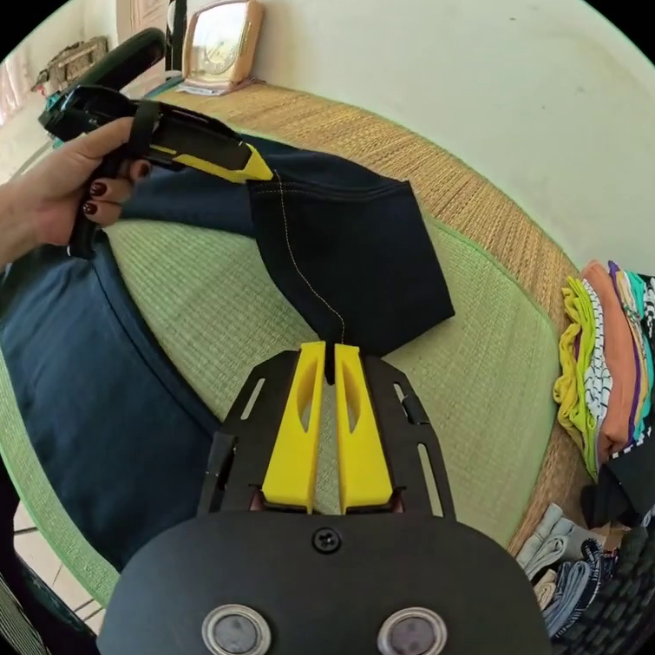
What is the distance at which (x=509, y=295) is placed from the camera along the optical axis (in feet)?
0.868

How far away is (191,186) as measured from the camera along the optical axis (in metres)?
0.247

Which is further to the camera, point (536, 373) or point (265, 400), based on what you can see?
point (536, 373)

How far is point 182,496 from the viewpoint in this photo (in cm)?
14.1

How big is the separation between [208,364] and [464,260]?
0.310m

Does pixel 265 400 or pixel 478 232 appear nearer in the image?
pixel 265 400

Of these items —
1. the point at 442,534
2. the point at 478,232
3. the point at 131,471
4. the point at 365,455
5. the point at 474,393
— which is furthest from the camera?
the point at 478,232

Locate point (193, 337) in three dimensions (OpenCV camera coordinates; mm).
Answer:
(-121, 7, 199)

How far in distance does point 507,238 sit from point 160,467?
533 millimetres

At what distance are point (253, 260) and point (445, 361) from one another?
0.215 metres

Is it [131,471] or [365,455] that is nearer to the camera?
[365,455]

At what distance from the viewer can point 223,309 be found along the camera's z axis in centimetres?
21.2

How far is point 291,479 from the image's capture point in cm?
5.8

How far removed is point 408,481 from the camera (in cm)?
5.7

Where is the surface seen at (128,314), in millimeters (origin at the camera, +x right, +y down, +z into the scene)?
(-200, -18, 195)

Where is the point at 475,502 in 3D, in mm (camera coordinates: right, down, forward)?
(143, 163, 164)

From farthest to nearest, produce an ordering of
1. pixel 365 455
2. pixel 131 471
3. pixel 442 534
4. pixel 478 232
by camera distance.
pixel 478 232 → pixel 131 471 → pixel 365 455 → pixel 442 534

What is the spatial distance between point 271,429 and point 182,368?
15.8cm

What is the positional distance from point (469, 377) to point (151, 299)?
33.1 cm

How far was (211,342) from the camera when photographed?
199 mm

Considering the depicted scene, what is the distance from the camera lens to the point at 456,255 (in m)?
0.274

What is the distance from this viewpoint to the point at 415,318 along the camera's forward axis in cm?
21.7

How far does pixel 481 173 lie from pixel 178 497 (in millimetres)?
670
